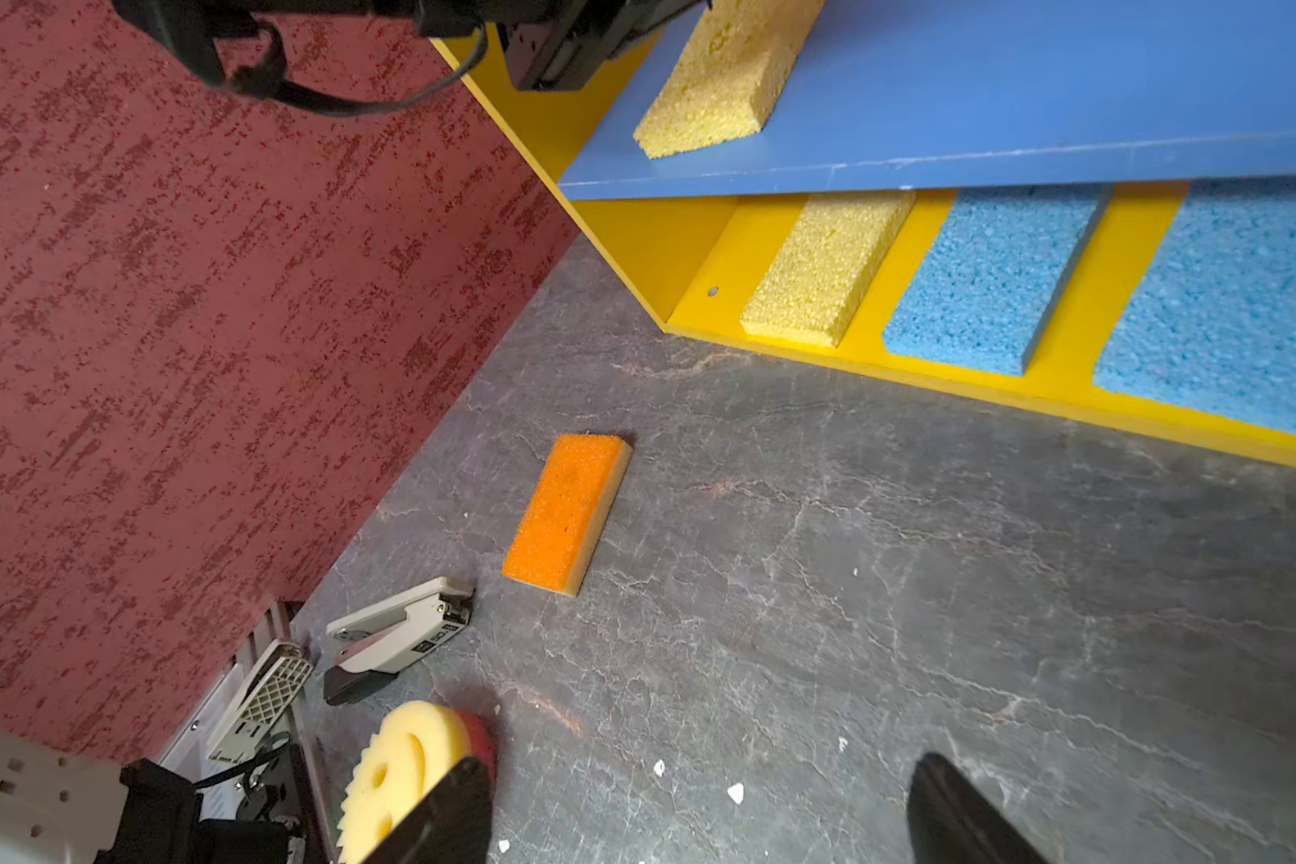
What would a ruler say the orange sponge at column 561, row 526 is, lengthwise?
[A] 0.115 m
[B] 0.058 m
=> A
